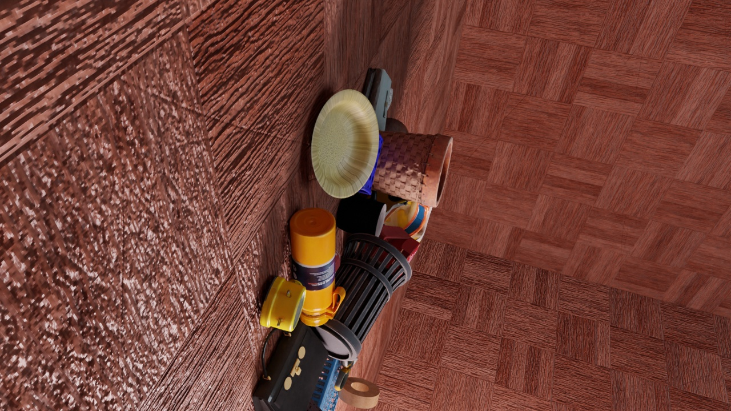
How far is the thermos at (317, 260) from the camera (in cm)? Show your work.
Opposite edges: (309, 207), (325, 323)
True size across the line of sight ≈ 20.6 cm
Apparent size = √((325 − 309)² + (323 − 207)²) = 117 px
Focal length ≈ 520 px
Distance from the camera = focal length × true size ÷ apparent size = 520 × 20.6 ÷ 117 = 91.6 cm
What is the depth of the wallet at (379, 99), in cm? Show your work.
Opposite edges: (390, 77), (379, 129)
True size across the line of sight ≈ 11.6 cm
Apparent size = √((390 − 379)² + (129 − 77)²) = 53 px
Distance from the camera = focal length × true size ÷ apparent size = 520 × 11.6 ÷ 53 = 113.8 cm
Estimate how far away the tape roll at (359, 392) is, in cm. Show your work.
Opposite edges: (339, 392), (379, 392)
True size across the line of sight ≈ 9.4 cm
Apparent size = 379 − 339 = 40 px
Distance from the camera = focal length × true size ÷ apparent size = 520 × 9.4 ÷ 40 = 122.2 cm
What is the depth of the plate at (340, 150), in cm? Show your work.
Opposite edges: (350, 89), (339, 198)
True size across the line of sight ≈ 18.9 cm
Apparent size = √((350 − 339)² + (198 − 89)²) = 110 px
Distance from the camera = focal length × true size ÷ apparent size = 520 × 18.9 ÷ 110 = 89.3 cm
